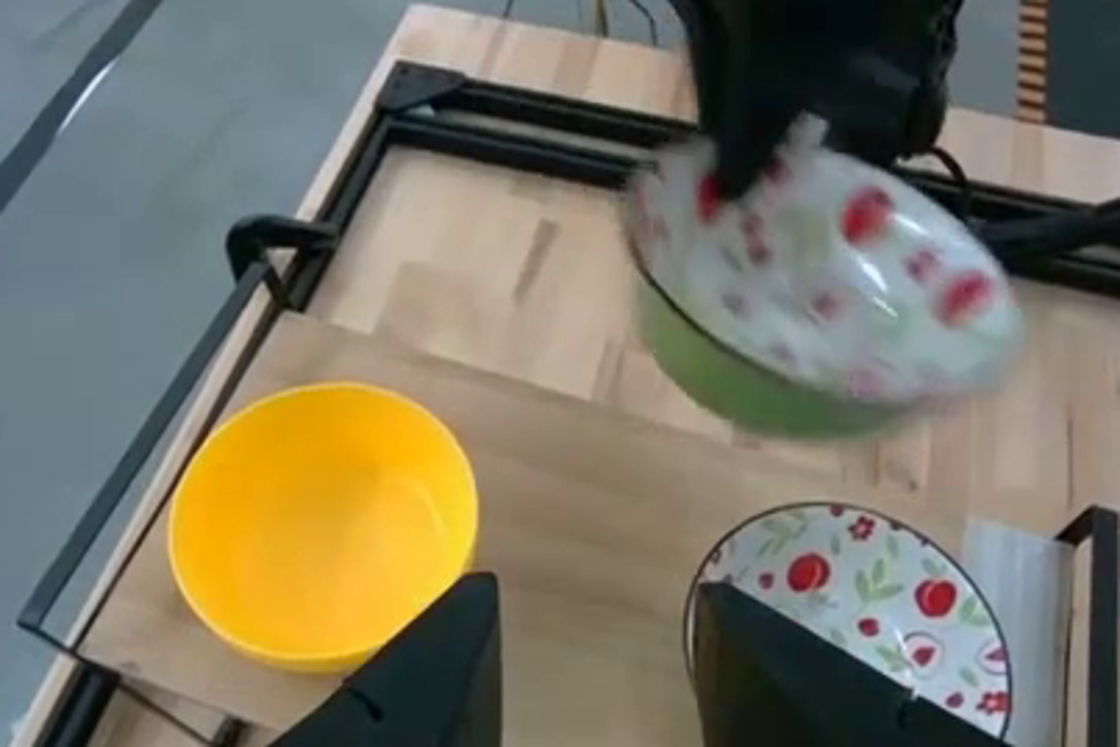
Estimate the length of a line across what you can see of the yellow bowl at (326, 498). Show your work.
Physical size ≈ 12.8 cm
Edge pixels: (207, 624), (431, 417)
Size in the image = sqrt((431 - 207)^2 + (624 - 417)^2) = 305 px
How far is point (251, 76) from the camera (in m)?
1.957
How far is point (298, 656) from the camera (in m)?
0.346
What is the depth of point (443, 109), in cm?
75.9
